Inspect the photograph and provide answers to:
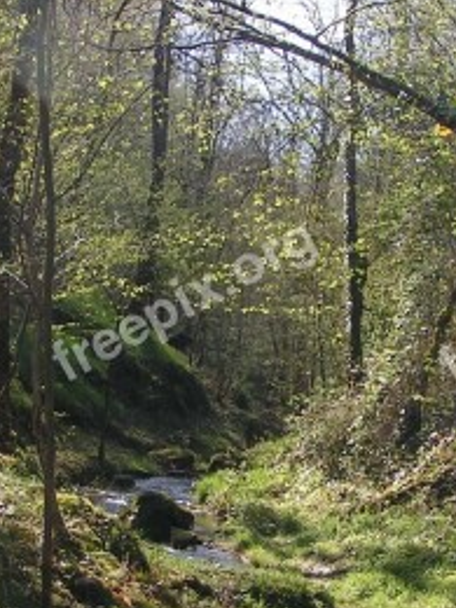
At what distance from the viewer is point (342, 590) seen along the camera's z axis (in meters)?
13.4

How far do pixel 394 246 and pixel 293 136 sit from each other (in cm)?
994

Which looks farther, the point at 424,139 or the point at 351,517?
the point at 351,517

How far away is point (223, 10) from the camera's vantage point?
9698 mm

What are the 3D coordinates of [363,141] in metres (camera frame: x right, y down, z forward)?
(1.15, -1.37, 10.19)

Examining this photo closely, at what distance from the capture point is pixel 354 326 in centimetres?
2264

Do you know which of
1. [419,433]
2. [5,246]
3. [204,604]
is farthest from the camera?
[419,433]

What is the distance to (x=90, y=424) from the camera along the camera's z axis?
77.3 feet

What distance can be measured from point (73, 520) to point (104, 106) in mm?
3871

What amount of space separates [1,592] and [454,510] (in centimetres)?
738

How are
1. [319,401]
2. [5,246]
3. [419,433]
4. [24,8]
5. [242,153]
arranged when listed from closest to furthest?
[24,8]
[5,246]
[419,433]
[319,401]
[242,153]

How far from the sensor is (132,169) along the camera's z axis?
2135 cm

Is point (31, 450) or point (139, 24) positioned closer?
point (139, 24)

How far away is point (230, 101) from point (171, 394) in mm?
19315

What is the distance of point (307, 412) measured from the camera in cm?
2162

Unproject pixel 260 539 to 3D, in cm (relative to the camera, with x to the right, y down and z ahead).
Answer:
(44, 319, 1596)

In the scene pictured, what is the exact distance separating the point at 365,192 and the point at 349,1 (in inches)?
274

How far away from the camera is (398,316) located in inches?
754

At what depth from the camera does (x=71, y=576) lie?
32.0ft

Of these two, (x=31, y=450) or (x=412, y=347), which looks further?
(x=412, y=347)

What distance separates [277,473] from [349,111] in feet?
37.5

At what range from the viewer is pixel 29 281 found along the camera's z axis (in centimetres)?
940

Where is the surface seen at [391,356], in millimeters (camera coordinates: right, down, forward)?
(2621, 846, 18980)
